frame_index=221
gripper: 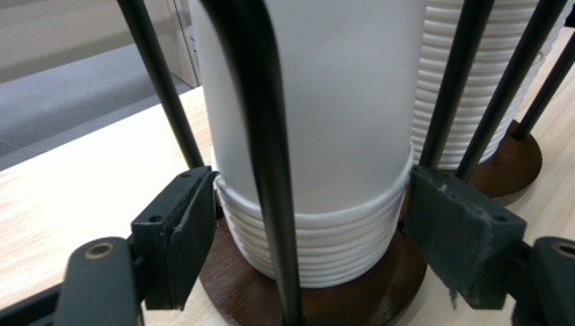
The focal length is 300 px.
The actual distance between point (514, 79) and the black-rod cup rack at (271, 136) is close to 10.6 cm.
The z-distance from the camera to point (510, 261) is 6.2 cm.
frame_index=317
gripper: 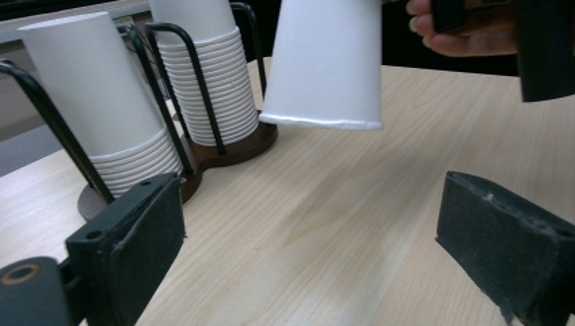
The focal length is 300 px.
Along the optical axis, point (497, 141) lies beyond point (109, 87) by 6.4 cm.
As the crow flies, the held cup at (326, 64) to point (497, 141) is 20.4 cm.
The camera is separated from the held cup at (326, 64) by 15.5 cm.
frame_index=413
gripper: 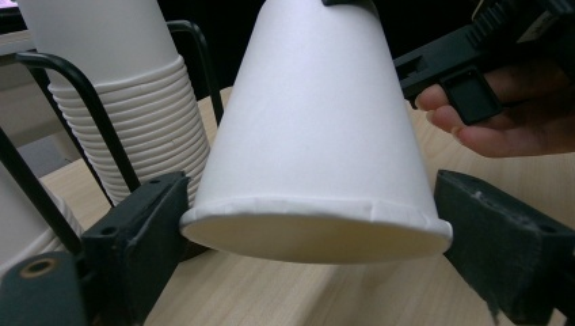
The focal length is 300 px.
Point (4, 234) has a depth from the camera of 12.4 cm.
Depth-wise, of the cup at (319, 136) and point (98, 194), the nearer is the cup at (319, 136).
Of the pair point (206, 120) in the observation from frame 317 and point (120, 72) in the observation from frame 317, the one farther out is point (206, 120) in the observation from frame 317.
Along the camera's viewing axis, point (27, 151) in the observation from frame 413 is 159.7 cm out.
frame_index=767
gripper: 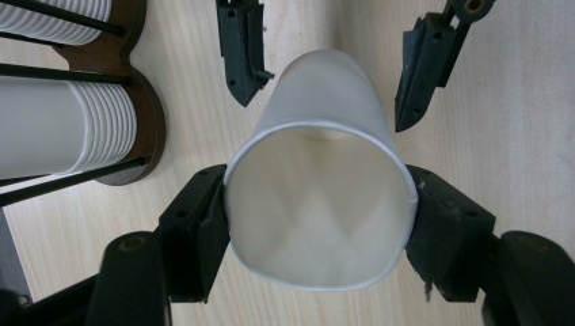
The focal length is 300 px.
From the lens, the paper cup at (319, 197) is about 11.8 cm away.
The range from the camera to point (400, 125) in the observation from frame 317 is 30.9 cm.
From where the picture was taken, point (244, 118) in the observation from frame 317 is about 29.3 cm away.
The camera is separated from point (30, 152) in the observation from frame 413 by 162.5 cm.
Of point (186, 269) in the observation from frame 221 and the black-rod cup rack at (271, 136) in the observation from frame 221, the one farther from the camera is point (186, 269) in the observation from frame 221.
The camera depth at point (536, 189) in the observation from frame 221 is 15.8 cm.
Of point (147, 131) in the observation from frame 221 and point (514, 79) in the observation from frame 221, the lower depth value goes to point (514, 79) in the observation from frame 221.
